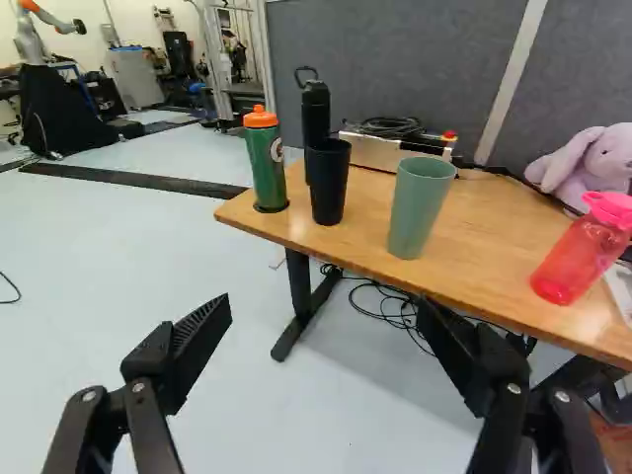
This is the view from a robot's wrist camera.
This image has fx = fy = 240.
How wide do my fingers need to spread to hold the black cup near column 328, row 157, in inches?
3.1 in
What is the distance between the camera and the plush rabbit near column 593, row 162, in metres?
0.486 m
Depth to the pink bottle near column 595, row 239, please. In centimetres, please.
29.8 cm
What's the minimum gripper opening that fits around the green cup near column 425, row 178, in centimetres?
7.4 cm
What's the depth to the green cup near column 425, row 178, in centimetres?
33.4 cm
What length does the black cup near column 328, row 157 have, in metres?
0.177 m
